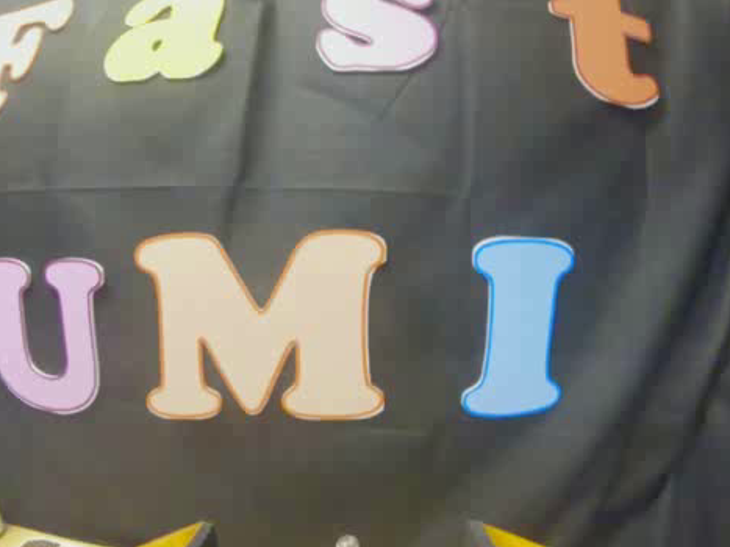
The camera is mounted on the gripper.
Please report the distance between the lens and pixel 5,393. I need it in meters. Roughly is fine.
0.70 m
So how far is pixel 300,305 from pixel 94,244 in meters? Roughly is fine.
0.35 m
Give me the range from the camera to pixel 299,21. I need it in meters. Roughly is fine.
0.71 m
